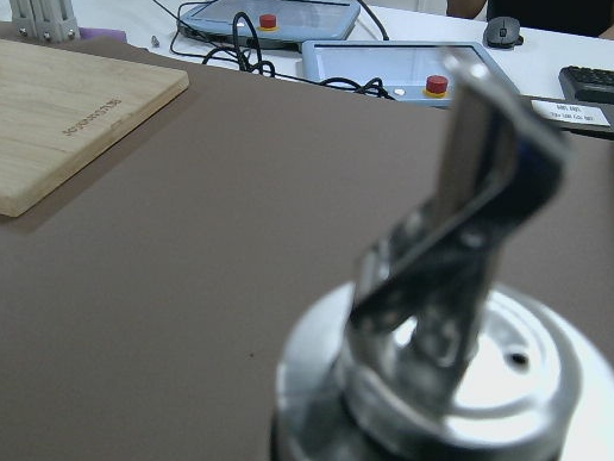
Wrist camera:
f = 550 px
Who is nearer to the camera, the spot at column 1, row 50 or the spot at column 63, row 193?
the spot at column 63, row 193
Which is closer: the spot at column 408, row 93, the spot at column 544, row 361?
the spot at column 544, row 361
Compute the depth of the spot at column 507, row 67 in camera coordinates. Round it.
91 cm
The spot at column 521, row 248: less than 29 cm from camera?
no
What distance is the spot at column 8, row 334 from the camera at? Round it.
29 cm
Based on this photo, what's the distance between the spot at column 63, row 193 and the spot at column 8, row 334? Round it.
13 cm
